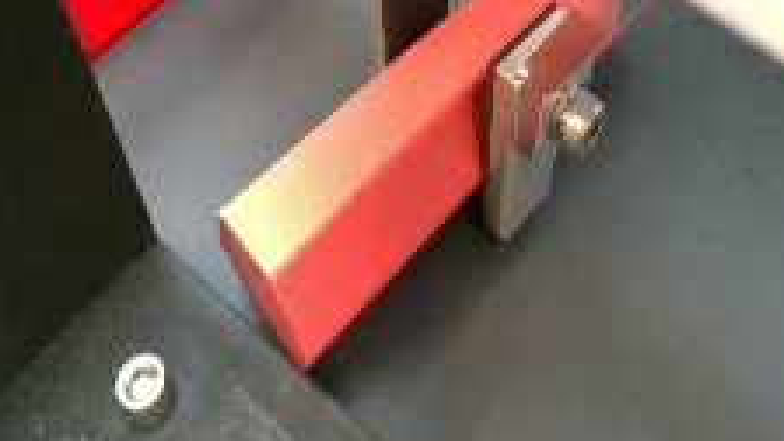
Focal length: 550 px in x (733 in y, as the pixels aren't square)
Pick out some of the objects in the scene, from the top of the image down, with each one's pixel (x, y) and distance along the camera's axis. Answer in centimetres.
- silver bolt: [575, 117]; 11.3 cm
- silver bolt: [145, 386]; 10.9 cm

